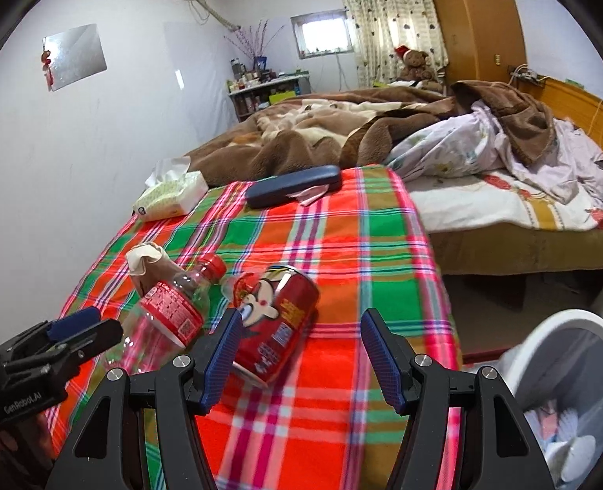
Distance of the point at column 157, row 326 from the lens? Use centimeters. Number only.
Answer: 16.4
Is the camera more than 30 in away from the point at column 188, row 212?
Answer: no
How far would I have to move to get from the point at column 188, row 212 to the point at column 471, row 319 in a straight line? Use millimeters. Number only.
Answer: 727
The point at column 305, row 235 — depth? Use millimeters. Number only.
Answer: 281
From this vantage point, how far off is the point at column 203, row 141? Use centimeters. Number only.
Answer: 167.7
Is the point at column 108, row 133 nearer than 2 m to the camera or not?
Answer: yes
